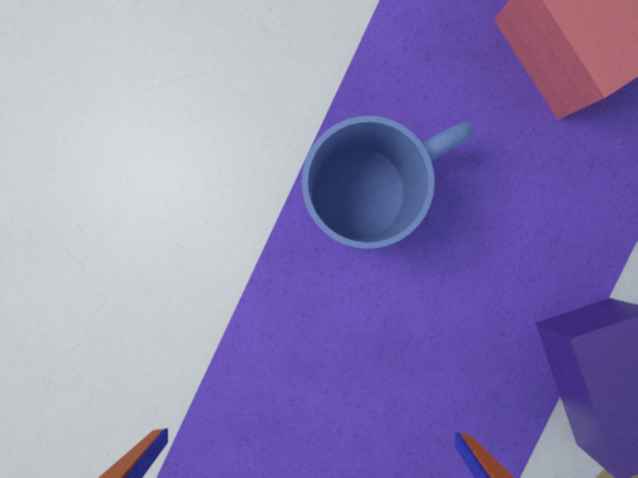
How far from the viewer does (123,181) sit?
0.300 metres

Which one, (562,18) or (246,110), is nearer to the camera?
(562,18)

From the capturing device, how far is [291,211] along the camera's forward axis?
0.297 meters

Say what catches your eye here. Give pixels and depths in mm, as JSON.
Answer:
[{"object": "block", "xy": [598, 379], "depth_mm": 255}, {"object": "mug", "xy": [373, 179], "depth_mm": 292}]

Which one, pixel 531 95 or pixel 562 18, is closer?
pixel 562 18

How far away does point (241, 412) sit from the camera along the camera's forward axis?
0.989 ft

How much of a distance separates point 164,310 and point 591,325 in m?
0.269

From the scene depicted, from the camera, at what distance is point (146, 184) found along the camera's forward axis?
0.984 feet

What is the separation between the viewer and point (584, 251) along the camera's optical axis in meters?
0.295

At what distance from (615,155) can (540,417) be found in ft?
0.595

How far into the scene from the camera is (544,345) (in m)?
0.295

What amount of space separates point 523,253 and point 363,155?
125 millimetres

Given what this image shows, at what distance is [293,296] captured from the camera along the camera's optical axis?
0.980 ft

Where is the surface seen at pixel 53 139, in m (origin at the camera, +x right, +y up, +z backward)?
(-0.179, 0.067, -0.300)

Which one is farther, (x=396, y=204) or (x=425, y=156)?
(x=396, y=204)

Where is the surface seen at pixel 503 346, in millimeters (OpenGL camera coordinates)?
(124, -72, -298)

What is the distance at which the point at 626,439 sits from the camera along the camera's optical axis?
0.255m

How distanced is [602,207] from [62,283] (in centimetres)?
36.6
